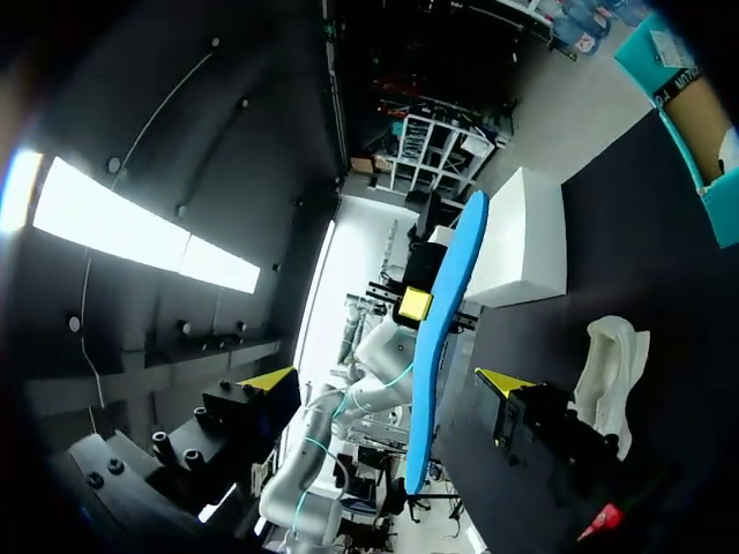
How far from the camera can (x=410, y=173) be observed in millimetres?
4656

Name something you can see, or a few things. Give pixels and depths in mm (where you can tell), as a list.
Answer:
- insole (428, 346): 164 mm
- sneaker (605, 369)

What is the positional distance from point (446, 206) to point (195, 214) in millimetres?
3804

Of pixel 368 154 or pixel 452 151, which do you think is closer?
pixel 452 151

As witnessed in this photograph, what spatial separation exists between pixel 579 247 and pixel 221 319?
392.9 centimetres

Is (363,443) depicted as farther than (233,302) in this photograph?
No

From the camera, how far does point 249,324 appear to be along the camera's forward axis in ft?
12.900

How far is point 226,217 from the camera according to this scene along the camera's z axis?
262.0cm

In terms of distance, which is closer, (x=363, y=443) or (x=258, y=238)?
(x=363, y=443)

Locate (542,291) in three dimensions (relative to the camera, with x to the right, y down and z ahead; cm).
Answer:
(35.5, 1.7, 47.5)

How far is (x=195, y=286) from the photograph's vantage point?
2.291 m

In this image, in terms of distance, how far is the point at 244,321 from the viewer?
3.700 metres

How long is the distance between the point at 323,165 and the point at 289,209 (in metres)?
1.140

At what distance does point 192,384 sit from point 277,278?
2.927 m

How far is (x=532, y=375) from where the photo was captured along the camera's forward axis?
19.12 inches

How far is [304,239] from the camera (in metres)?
4.966

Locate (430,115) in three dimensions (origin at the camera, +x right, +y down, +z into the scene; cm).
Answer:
(58.3, -227.8, 268.0)

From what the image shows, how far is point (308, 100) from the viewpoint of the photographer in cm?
297.6
